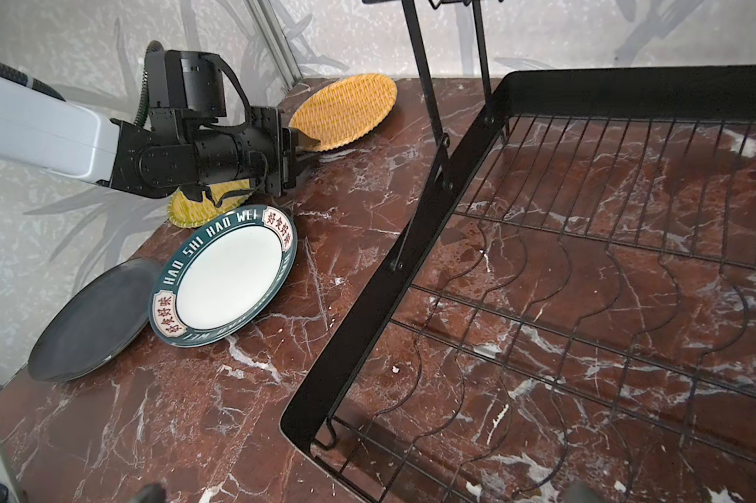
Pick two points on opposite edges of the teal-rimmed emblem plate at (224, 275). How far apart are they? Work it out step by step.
Physical size: about 19.8 cm
Opposite edges: (165, 341), (281, 211)
Size in the image = sqrt((281 - 165)^2 + (341 - 211)^2) = 174 px
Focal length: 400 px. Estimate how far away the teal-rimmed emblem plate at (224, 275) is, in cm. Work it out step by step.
Depth = focal length * physical size / size in the image = 400 * 19.8 / 174 = 45.5 cm
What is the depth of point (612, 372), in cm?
28.7
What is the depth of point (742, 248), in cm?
30.6
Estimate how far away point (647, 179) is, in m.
0.371
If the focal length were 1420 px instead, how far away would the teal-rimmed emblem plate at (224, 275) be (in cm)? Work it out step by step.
Depth = focal length * physical size / size in the image = 1420 * 19.8 / 174 = 161.6 cm
